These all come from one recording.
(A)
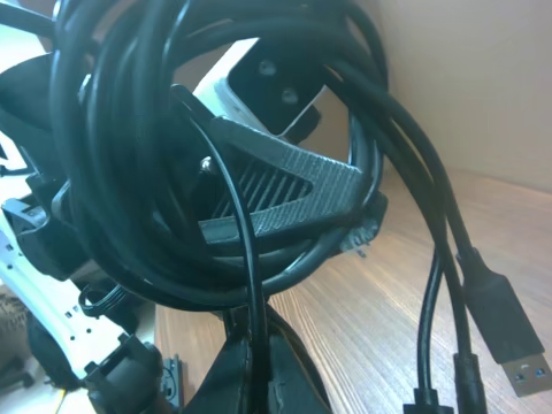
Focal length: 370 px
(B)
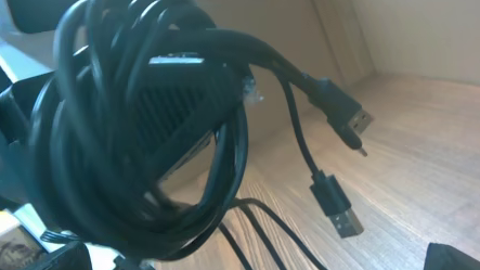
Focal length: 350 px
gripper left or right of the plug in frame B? left
